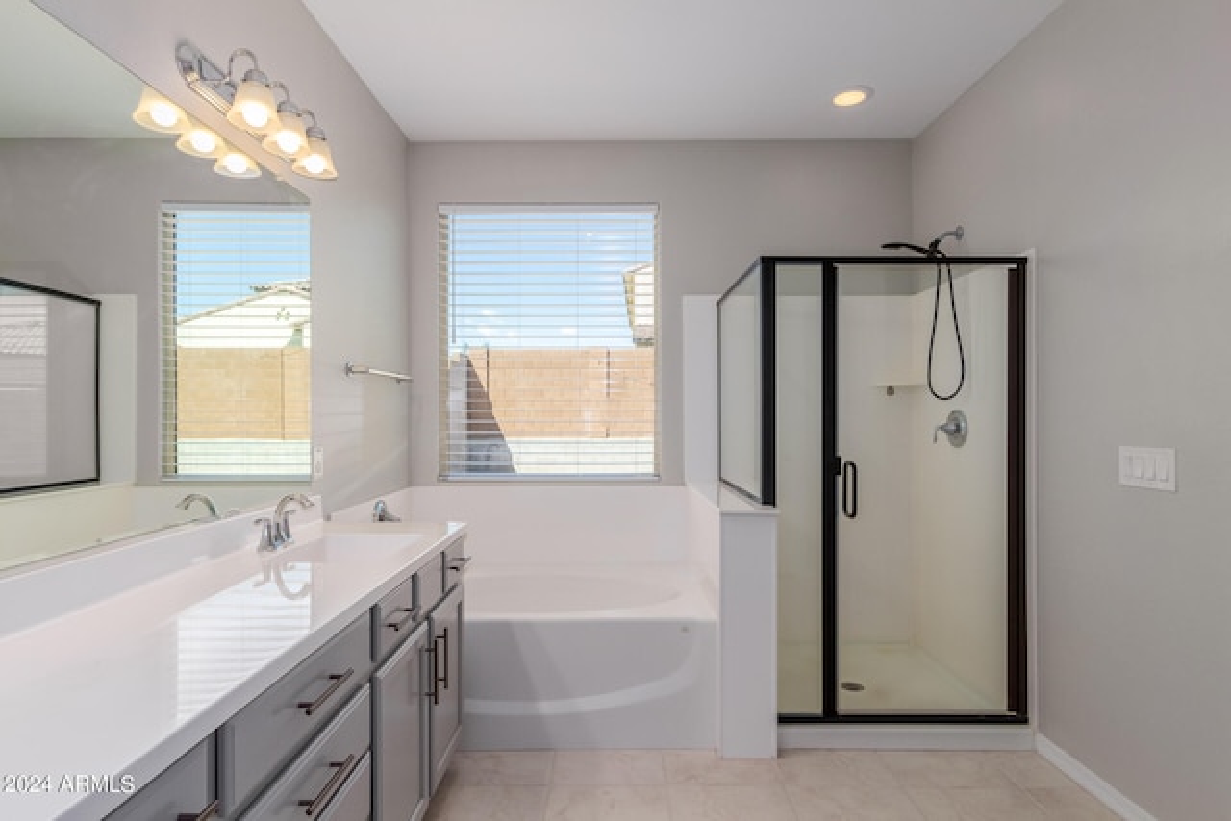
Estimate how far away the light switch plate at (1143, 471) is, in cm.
178.2
